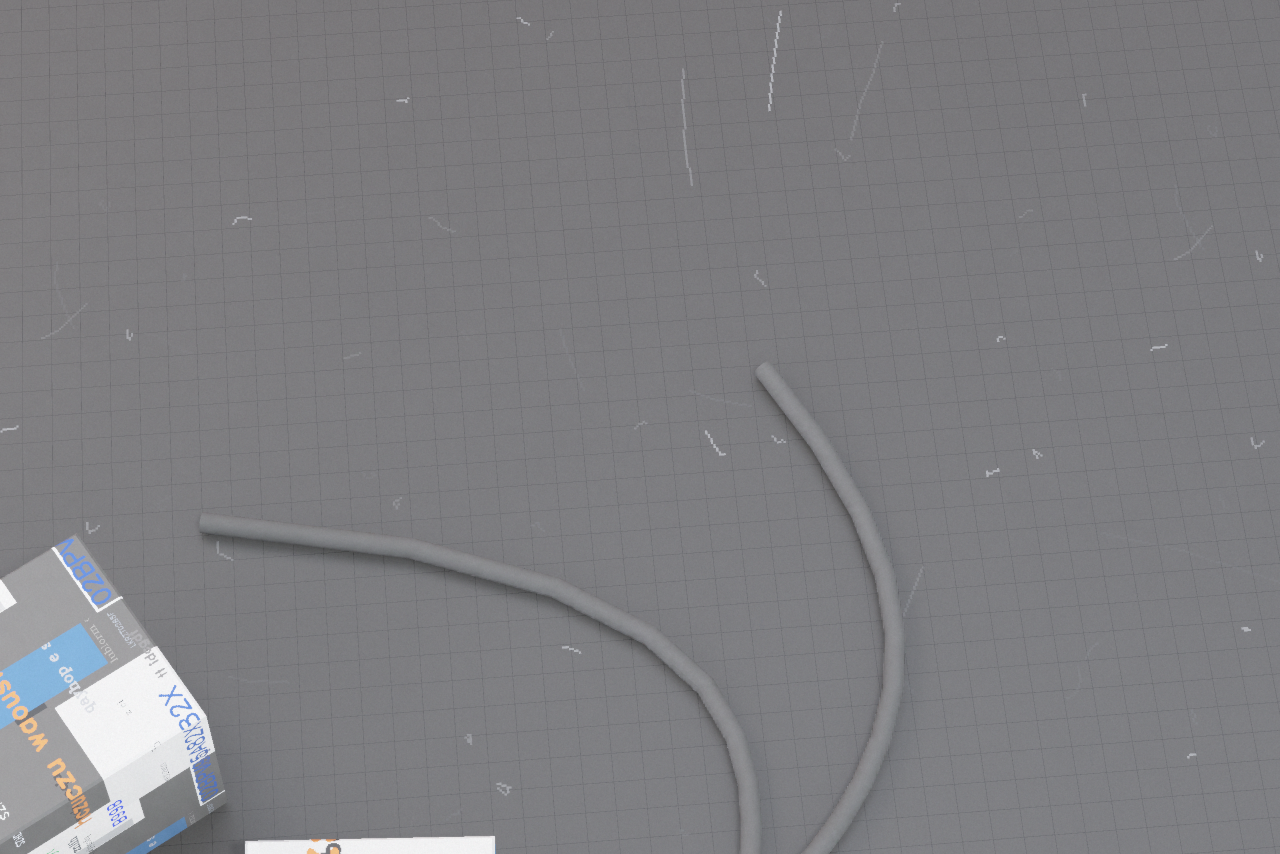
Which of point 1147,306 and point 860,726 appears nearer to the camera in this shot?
point 860,726

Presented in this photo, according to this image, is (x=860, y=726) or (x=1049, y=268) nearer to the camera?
(x=860, y=726)

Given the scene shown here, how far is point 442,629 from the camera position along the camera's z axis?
1029 millimetres

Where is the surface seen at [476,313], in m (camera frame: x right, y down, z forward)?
(-0.052, -0.036, 1.081)

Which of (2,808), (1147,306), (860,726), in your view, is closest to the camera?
(2,808)

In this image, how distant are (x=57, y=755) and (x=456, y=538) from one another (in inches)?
6.30

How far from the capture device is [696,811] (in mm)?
1002

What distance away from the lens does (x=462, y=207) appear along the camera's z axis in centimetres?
110.0

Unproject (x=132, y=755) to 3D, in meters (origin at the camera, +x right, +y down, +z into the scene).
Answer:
(-0.141, 0.091, 0.937)

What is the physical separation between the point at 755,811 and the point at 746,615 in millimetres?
67

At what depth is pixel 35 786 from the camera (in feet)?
3.058

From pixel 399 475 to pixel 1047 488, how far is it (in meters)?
0.202

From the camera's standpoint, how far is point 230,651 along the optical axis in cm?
102.4

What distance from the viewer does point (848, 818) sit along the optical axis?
99.6 cm

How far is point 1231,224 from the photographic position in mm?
1101

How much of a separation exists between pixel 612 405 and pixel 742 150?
10.5cm

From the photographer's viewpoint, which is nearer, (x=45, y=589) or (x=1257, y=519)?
(x=45, y=589)

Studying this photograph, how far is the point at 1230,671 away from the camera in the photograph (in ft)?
3.366

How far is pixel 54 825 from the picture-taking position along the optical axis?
93.7 cm

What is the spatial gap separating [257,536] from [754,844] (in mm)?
182

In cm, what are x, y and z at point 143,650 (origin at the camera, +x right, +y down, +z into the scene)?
(-14.0, 6.3, 95.2)

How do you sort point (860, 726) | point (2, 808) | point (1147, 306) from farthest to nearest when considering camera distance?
point (1147, 306) → point (860, 726) → point (2, 808)
